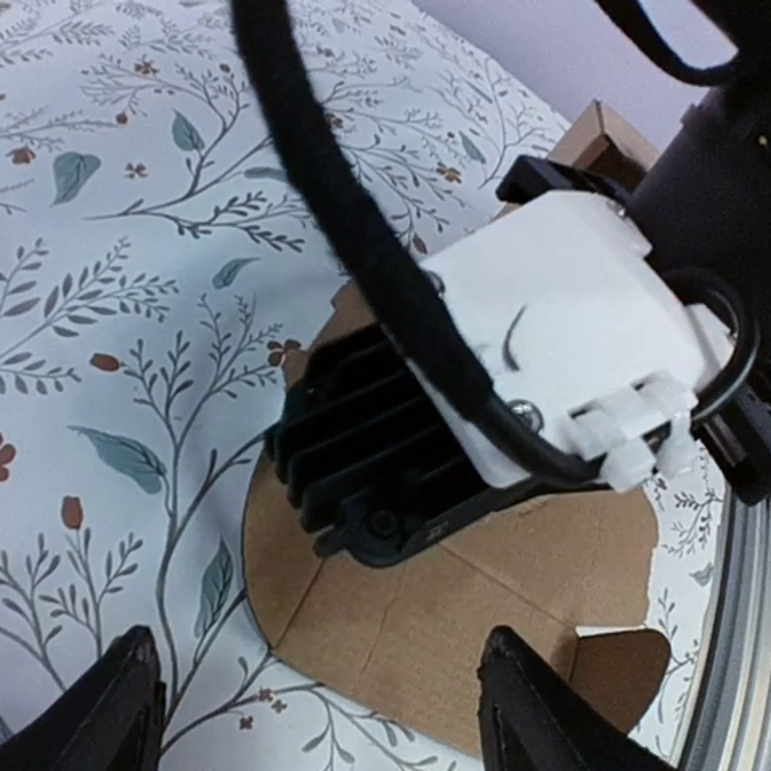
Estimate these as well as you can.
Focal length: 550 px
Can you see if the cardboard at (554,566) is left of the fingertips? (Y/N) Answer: N
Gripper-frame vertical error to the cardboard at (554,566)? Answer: 59mm down
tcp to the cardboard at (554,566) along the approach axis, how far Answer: Around 79mm
